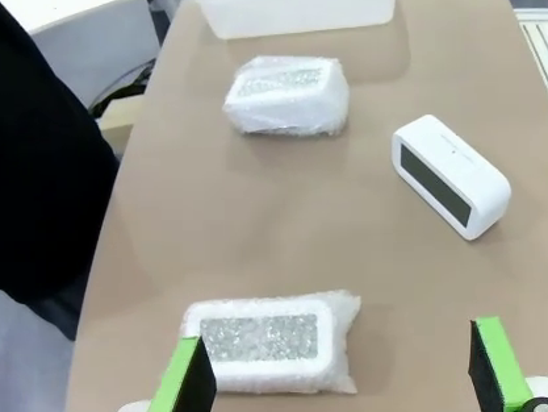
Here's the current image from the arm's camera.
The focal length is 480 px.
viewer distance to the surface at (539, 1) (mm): 1949
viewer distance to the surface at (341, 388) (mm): 406
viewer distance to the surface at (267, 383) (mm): 399
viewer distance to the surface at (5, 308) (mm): 1758
